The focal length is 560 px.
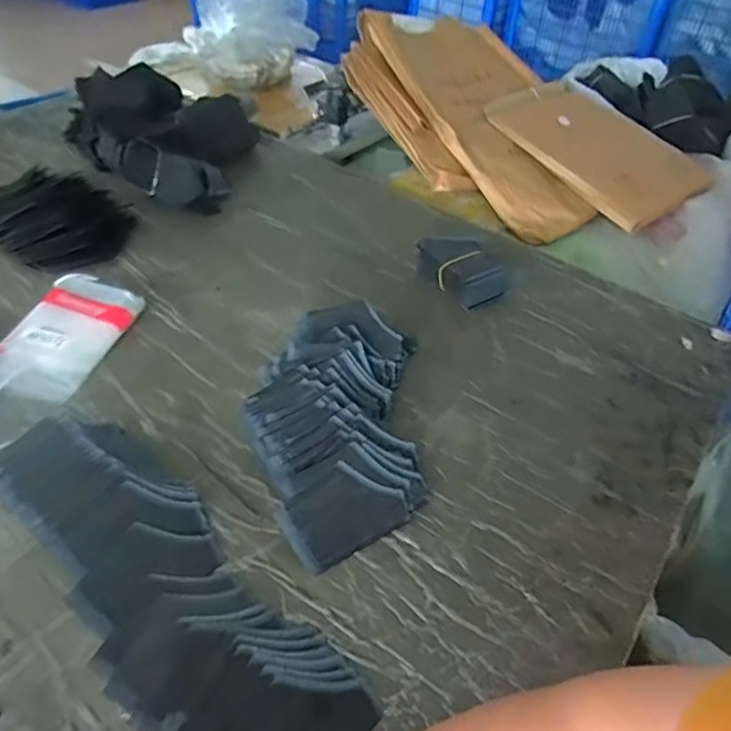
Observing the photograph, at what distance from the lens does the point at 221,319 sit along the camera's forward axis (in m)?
0.699

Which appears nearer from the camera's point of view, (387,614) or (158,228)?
(387,614)

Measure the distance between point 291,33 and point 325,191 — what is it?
0.491 metres

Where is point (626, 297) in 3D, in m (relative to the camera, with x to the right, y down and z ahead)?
(0.357, -0.093, 0.747)

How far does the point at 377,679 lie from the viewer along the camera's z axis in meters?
0.422

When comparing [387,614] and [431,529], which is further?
[431,529]

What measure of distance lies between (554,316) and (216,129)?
627 mm

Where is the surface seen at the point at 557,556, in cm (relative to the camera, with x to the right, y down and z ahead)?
(17.2, 17.1, 48.9)

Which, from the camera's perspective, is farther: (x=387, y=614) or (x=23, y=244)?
(x=23, y=244)

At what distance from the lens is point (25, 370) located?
0.604 meters

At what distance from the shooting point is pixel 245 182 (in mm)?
909

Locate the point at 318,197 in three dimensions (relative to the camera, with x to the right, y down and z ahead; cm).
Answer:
(-6.9, -25.6, 86.6)

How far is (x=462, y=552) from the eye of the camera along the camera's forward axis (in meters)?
0.493

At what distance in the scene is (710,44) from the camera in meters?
2.062

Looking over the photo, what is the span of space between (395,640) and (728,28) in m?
2.473

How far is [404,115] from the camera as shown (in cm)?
91.0

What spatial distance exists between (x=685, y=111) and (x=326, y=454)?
42.95 inches

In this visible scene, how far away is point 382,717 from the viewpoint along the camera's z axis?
405mm

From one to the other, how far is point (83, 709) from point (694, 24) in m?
2.655

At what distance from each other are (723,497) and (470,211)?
558 millimetres

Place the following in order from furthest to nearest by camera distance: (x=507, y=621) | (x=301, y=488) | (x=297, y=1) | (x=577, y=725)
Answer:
1. (x=297, y=1)
2. (x=301, y=488)
3. (x=507, y=621)
4. (x=577, y=725)

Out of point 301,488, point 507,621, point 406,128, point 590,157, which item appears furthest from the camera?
point 590,157

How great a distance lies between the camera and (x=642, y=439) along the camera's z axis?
58.0cm
